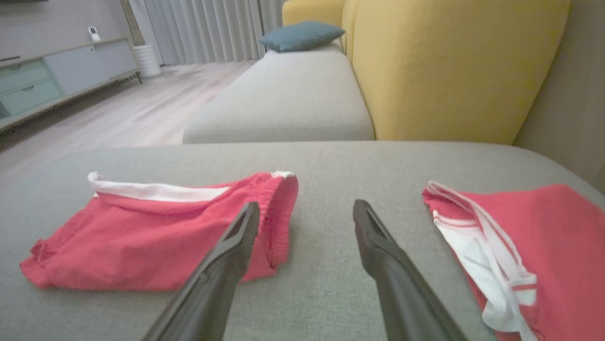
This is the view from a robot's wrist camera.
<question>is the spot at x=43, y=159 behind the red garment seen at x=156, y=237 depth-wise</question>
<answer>Yep.</answer>
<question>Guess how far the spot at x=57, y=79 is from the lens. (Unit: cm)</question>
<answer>~182.4 cm.</answer>
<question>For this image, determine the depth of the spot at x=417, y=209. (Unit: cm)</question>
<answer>~28.5 cm.</answer>
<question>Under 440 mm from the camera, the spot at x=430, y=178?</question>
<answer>Yep.</answer>
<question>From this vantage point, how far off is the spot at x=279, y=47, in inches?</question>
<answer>~59.4 in.</answer>
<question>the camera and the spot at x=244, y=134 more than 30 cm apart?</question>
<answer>Yep.</answer>
